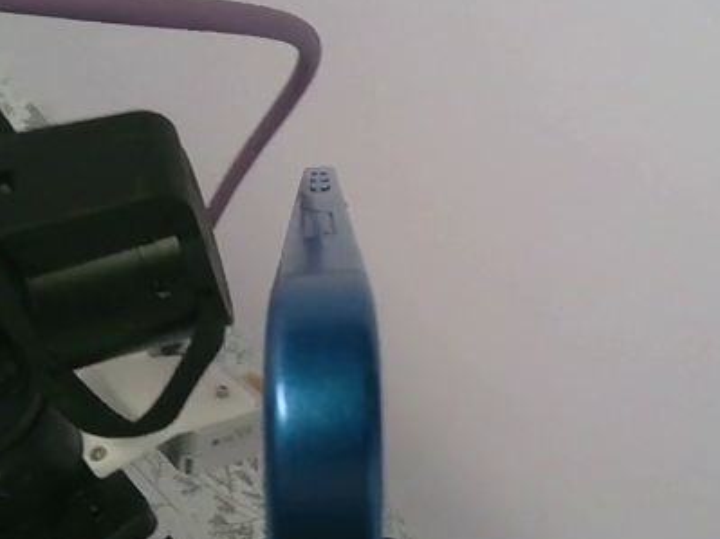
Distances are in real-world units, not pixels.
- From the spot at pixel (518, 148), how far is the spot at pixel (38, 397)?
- ~14.2 in
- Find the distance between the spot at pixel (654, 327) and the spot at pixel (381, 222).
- ~7.9 in
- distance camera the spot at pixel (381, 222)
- ~22.8 in
